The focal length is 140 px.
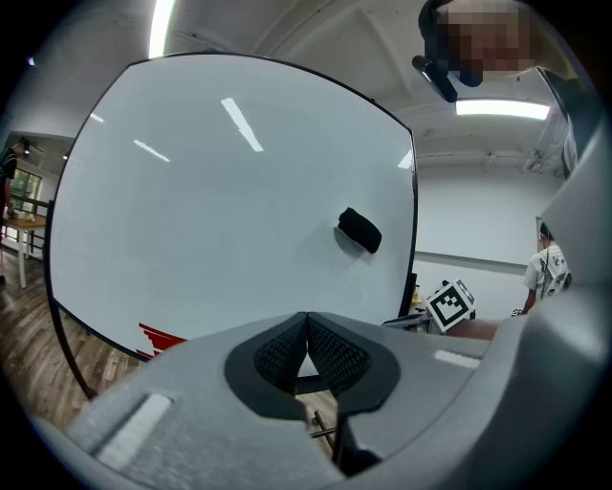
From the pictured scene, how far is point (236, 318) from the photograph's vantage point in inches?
10.10

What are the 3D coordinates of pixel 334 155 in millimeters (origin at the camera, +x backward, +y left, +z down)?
(-320, -70, -215)

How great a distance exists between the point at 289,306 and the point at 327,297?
90 millimetres

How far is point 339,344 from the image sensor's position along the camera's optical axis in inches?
2.74

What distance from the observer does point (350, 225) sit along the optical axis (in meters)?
0.29

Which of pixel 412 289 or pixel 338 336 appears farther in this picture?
pixel 412 289

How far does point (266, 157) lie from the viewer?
0.27 metres

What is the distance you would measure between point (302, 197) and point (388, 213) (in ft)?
0.84

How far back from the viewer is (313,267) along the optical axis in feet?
1.00

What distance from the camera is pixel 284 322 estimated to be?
0.09m

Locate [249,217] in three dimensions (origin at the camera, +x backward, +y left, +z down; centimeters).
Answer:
(-26.5, 10.9, -4.8)

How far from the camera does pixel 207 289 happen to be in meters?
0.24

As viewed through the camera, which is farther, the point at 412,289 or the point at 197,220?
the point at 412,289

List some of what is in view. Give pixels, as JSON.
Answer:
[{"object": "red scribble", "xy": [158, 338]}]

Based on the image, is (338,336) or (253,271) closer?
(338,336)

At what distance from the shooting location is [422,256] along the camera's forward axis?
213.9 cm

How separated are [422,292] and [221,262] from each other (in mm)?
2913

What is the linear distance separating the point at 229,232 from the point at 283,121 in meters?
0.28
